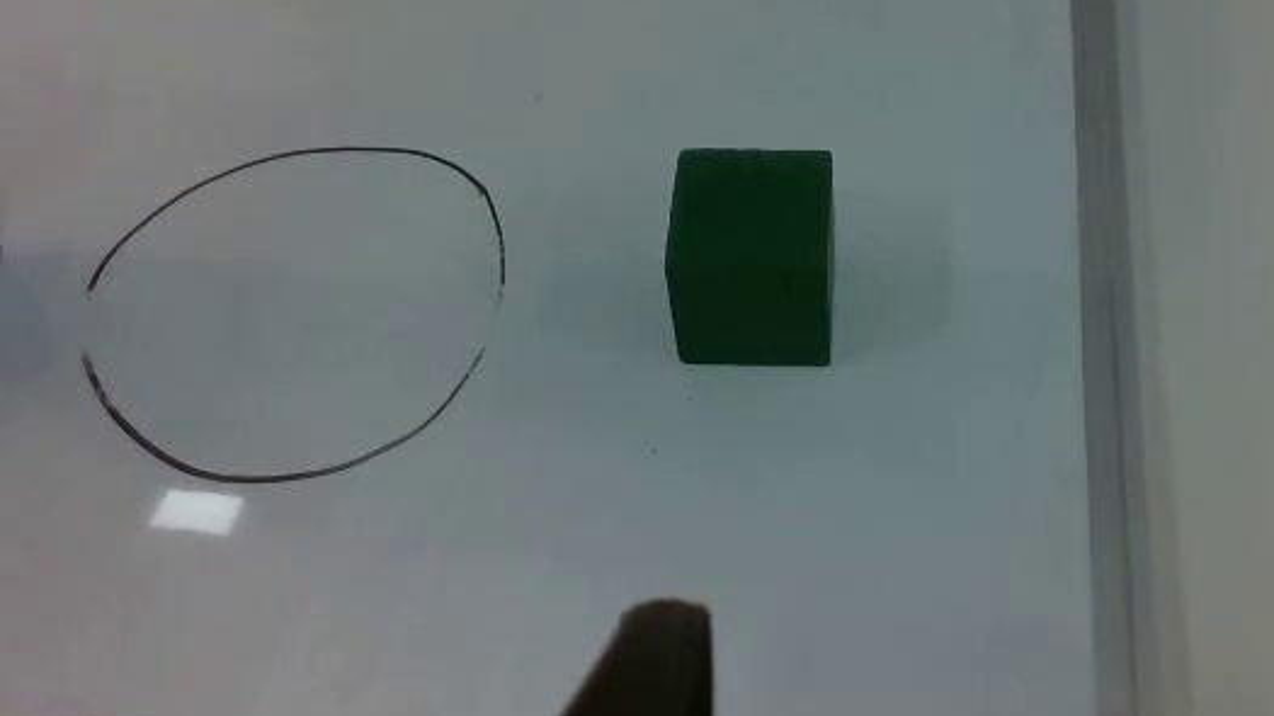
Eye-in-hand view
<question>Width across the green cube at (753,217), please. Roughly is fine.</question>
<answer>0.05 meters</answer>
